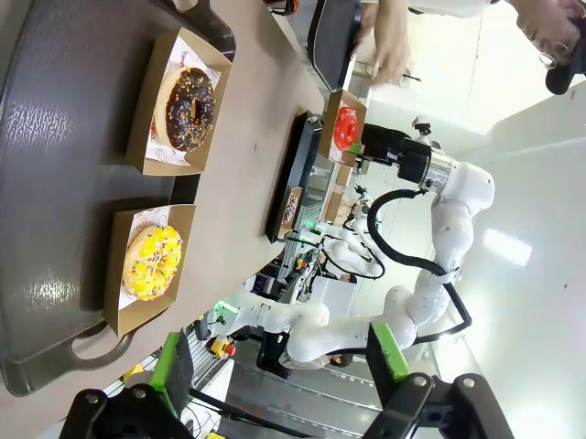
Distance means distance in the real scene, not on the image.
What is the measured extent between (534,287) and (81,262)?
281.3 centimetres

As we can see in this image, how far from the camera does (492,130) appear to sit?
3.640 m

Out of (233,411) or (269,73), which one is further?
(233,411)

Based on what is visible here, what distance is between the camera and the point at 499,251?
2.831 metres

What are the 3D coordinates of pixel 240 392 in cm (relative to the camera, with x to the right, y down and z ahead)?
(-53.5, 190.5, 344.7)

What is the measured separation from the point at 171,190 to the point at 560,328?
93.52 inches

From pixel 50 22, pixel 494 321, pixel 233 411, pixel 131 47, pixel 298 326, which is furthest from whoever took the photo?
pixel 494 321

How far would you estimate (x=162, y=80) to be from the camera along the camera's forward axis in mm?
265

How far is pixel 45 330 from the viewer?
246mm

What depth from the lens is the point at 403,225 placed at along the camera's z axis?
4647mm

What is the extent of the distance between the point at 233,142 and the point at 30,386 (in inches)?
18.81

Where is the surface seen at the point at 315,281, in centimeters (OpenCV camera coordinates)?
(24.2, 47.4, 282.1)

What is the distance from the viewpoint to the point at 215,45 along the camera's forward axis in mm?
375

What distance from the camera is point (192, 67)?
320 mm

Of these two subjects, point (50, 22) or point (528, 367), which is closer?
point (50, 22)

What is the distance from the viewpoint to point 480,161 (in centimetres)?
388.4

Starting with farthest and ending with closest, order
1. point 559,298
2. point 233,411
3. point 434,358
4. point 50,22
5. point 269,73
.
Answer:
point 434,358 > point 559,298 > point 233,411 > point 269,73 > point 50,22

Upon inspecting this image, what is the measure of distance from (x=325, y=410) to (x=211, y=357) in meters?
2.859

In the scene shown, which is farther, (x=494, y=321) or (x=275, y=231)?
(x=494, y=321)

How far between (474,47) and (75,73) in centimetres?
495.9

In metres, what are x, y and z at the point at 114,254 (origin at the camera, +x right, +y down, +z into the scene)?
(-0.179, 0.030, 0.313)

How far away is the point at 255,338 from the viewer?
3.459 m

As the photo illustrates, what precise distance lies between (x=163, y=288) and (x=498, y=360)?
111.38 inches
